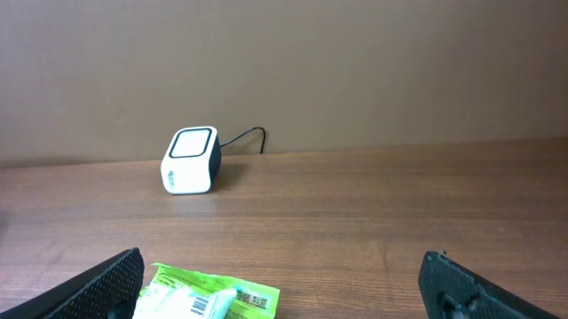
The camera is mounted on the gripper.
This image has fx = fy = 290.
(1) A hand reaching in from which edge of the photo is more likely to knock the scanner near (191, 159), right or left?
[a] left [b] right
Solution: [a] left
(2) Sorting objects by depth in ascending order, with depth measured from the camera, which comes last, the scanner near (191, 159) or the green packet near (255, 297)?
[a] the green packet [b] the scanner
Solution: [b] the scanner
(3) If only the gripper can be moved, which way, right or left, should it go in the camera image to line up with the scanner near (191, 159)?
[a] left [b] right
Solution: [a] left
